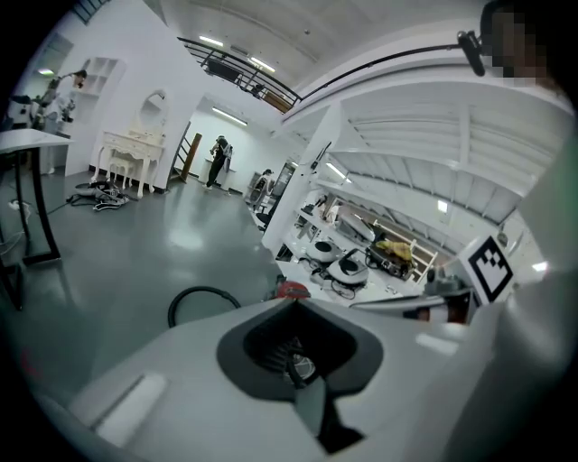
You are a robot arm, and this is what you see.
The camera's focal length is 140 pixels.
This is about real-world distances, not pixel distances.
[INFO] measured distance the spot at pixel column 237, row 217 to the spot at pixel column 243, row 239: 35.6 inches
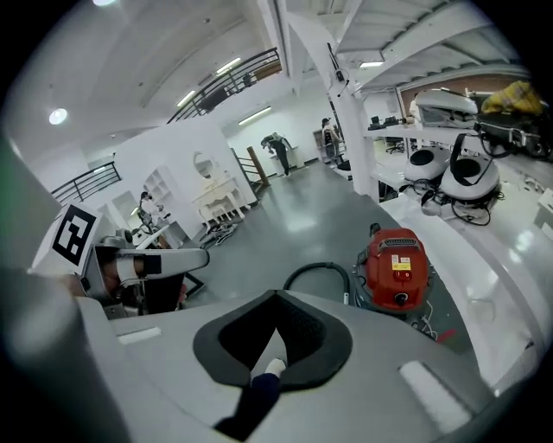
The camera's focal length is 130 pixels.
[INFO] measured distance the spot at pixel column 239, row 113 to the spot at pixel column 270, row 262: 180.8 inches
